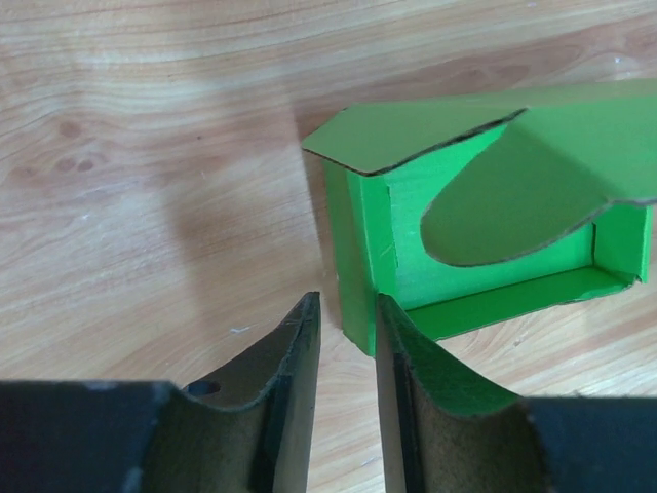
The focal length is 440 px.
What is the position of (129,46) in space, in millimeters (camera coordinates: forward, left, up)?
(138, 60, 61)

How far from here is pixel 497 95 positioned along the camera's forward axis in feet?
0.553

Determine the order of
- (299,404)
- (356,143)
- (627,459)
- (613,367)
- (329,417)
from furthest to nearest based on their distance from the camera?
(613,367)
(329,417)
(356,143)
(299,404)
(627,459)

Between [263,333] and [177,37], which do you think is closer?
[177,37]

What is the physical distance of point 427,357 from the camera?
91 millimetres

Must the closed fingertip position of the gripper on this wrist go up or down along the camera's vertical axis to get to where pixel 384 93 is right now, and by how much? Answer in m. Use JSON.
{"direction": "up", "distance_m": 0.074}

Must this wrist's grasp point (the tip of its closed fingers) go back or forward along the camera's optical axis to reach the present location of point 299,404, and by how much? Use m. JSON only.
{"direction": "back", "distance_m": 0.056}

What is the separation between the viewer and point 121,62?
0.138 metres

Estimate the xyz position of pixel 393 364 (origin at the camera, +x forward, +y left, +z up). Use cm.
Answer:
(9.6, -1.4, -2.6)

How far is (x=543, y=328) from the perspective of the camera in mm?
205

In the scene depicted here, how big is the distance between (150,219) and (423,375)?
0.353ft

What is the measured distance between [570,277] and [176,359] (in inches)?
6.60

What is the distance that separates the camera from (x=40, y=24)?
131 mm

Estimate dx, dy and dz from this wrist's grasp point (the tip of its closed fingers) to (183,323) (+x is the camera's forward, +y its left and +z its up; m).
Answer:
(0.011, 0.058, -0.008)

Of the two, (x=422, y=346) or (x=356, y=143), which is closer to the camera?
(x=422, y=346)

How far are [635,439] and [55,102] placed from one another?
0.158 metres

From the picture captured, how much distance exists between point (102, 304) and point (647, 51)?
0.243 metres

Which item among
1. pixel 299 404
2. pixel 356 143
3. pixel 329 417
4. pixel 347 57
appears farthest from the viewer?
pixel 329 417

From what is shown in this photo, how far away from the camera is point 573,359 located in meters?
0.215

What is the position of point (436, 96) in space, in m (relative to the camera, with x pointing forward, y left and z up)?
(0.166, -0.041, 0.057)

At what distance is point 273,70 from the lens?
150 millimetres

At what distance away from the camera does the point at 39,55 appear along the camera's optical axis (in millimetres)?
132

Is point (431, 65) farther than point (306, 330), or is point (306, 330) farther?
point (431, 65)

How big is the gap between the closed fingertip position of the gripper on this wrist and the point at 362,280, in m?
0.011

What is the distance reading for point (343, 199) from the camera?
0.153m

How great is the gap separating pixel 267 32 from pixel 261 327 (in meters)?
0.103

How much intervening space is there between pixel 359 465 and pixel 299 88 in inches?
6.21
